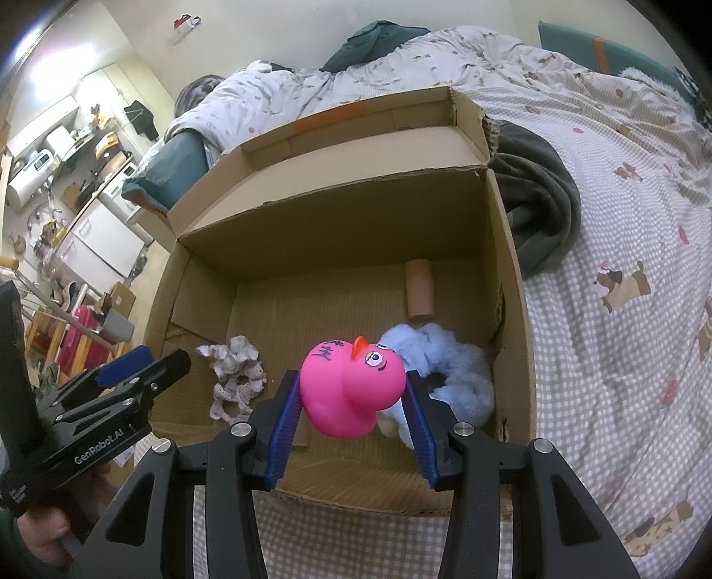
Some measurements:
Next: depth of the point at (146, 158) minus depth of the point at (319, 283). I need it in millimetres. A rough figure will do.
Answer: Around 301 mm
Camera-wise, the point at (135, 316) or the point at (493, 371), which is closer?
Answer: The point at (493, 371)
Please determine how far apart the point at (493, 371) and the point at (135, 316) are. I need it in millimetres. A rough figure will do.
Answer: Around 2212 mm
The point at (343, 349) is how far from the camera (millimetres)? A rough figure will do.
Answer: Around 112 mm
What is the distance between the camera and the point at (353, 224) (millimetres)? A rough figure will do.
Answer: Around 204 mm
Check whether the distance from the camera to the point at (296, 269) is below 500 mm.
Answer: Yes
